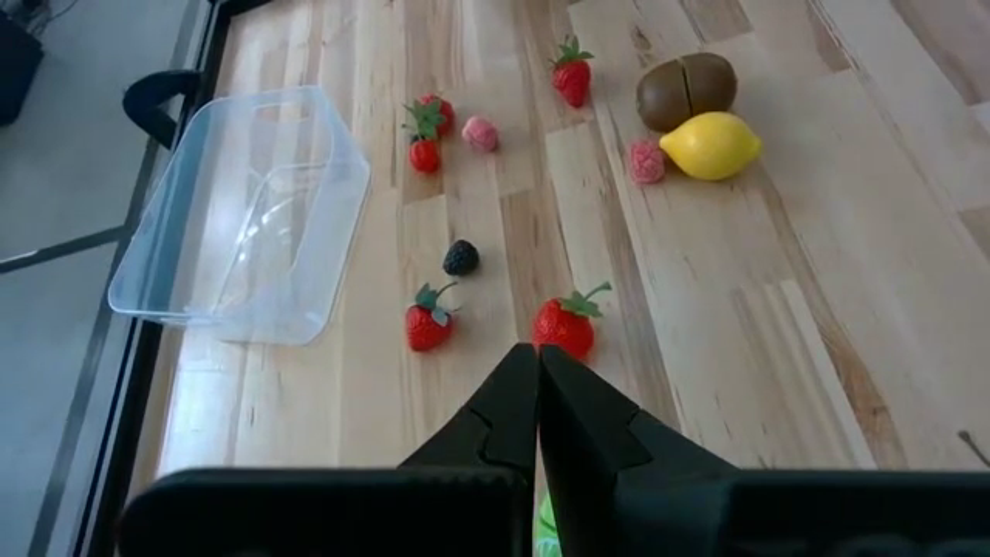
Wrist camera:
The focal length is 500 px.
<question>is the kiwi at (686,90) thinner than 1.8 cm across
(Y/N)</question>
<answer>N</answer>
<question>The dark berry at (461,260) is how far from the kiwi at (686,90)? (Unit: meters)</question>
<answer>about 0.187 m</answer>
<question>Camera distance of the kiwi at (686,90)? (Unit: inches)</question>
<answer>about 12.9 in</answer>
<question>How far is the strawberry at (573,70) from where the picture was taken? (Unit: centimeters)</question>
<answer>about 38.1 cm</answer>
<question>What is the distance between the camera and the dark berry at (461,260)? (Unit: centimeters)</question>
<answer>about 35.0 cm</answer>
